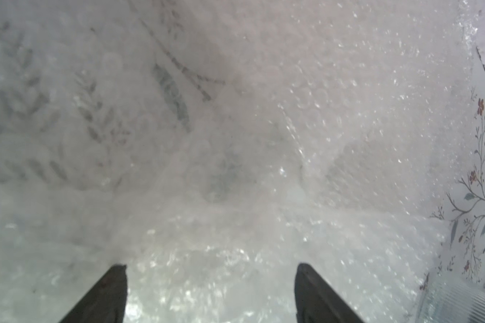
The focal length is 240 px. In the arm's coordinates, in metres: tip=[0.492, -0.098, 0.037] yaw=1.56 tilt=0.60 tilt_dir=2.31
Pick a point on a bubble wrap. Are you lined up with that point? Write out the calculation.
Bubble wrap: pixel (225, 104)
Going straight down, the gripper lands at: (197, 248)
Error right in the image ≈ 0.014 m
Error up in the image ≈ 0.064 m
Image right, in the arm's axes = (cos(yaw), sin(yaw)) = (cos(1.56), sin(1.56)) = (0.011, 1.000)
Image up, in the arm's axes = (-sin(yaw), cos(yaw)) = (-1.000, 0.011)
Move = error right × image right + error up × image up = 0.014 × (0.011, 1.000) + 0.064 × (-1.000, 0.011) = (-0.064, 0.015) m
Target = tip + move = (0.492, -0.098) + (-0.064, 0.015) = (0.428, -0.083) m
Length of the move = √((-0.064)² + 0.015²) = 0.066 m
Lined up (within 0.02 m)? 0.066 ≥ 0.02, so no
